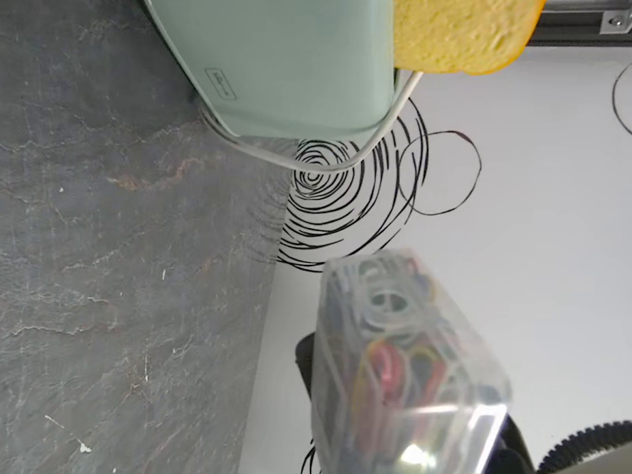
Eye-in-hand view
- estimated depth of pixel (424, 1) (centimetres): 31.2
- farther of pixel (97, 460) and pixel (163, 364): pixel (163, 364)
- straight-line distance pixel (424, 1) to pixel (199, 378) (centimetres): 38.3
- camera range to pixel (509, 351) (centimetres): 71.0
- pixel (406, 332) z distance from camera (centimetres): 9.9
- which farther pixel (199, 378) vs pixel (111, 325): pixel (199, 378)
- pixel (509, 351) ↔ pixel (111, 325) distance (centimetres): 58.3
